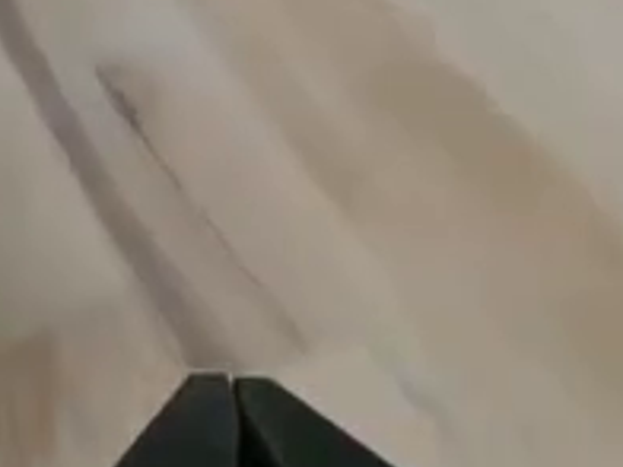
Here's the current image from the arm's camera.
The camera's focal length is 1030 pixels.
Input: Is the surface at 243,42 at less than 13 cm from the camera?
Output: No
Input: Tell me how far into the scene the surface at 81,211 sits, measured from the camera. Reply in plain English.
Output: Roughly 21.7 cm.
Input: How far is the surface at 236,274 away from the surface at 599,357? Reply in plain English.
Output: Looks like 6.8 cm.
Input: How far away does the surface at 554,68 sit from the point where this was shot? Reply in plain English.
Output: Approximately 24.0 cm.
